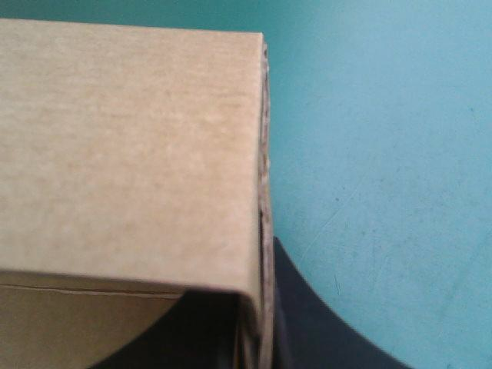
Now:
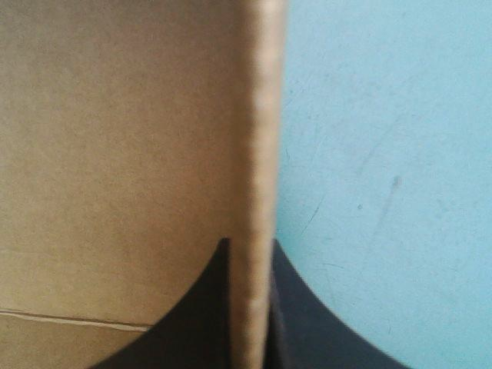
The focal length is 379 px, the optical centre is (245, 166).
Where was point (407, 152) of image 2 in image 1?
out of view
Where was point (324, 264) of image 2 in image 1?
out of view
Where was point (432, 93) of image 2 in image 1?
out of view
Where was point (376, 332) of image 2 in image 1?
out of view
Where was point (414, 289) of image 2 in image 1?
out of view
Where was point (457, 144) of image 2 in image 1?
out of view
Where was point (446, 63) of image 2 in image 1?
out of view
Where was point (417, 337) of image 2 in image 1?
out of view
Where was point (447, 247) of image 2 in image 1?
out of view
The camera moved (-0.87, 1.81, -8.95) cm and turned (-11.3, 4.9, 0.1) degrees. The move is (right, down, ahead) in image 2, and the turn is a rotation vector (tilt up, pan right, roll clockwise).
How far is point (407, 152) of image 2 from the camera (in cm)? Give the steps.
Match in image 1: out of view, so can't triangulate
Estimated depth ≈ 32.9 cm
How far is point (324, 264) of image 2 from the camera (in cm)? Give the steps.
Match in image 1: out of view, so can't triangulate
Estimated depth ≈ 32.7 cm
